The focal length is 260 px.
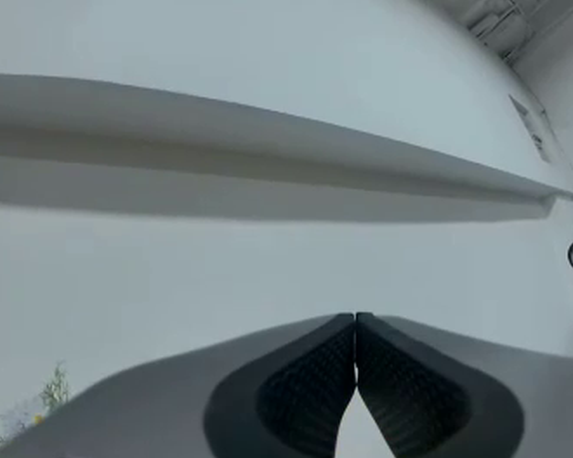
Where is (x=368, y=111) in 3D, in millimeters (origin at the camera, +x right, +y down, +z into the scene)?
(190, -279, 560)

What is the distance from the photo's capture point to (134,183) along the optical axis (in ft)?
1.623

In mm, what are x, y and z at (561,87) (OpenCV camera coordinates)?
(2486, -1249, 1348)

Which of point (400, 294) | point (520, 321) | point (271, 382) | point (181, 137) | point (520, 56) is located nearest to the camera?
point (271, 382)

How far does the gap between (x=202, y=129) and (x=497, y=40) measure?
2878 mm

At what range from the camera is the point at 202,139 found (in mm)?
528

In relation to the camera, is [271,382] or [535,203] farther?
[535,203]

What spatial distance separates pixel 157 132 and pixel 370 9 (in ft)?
3.200

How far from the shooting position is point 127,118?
0.445 metres

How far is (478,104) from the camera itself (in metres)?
0.907

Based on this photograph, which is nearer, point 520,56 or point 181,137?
point 181,137

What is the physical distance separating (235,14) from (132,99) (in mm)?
328

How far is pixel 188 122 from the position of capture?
1.547 feet

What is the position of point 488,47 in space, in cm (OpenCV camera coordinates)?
(187.8, -172.4, 164.5)

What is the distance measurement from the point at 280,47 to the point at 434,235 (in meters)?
0.701

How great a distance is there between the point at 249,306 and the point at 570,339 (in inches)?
68.89

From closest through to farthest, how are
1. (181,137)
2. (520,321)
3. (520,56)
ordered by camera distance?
(181,137)
(520,321)
(520,56)

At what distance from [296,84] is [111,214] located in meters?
0.440

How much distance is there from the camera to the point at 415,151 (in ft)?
2.022

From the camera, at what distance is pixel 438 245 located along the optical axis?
2.410ft

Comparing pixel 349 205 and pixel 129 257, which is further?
pixel 349 205

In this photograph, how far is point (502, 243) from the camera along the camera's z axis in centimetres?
89.0

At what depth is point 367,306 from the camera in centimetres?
59.0
